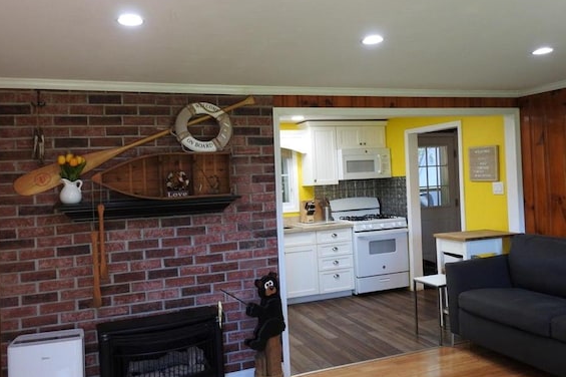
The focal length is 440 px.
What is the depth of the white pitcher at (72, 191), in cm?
274.2
